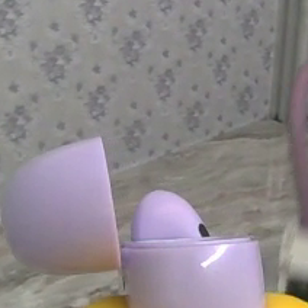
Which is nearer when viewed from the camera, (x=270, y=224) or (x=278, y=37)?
(x=270, y=224)

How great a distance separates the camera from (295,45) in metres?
0.942

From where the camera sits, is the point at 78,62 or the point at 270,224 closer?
the point at 270,224

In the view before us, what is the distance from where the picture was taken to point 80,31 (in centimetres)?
71.2

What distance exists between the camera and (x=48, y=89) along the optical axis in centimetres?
71.2

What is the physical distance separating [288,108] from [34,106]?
1.560 feet

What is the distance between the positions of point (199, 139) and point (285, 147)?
0.139 meters

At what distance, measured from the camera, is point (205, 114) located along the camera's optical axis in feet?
2.967

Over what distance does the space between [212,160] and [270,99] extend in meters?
0.230

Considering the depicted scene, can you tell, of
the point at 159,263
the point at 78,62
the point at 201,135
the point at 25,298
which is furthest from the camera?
the point at 201,135

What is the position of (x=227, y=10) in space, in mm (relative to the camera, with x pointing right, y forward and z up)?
(112, 858, 219)

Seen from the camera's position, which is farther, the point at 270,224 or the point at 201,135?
the point at 201,135

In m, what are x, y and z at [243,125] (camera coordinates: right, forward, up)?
(0.154, 0.975, 0.049)

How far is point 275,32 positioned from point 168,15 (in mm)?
243

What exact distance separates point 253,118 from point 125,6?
13.74 inches

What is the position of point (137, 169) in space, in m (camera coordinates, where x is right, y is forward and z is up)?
(-0.022, 0.801, -0.021)

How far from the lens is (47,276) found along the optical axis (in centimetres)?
59.6

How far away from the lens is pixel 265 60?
0.953m

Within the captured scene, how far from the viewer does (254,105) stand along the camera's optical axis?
976 mm

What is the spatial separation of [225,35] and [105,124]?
244 millimetres

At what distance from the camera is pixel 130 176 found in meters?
0.786

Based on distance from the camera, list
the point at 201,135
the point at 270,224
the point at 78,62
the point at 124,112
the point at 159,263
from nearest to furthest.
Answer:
the point at 159,263 < the point at 270,224 < the point at 78,62 < the point at 124,112 < the point at 201,135

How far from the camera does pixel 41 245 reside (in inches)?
3.37
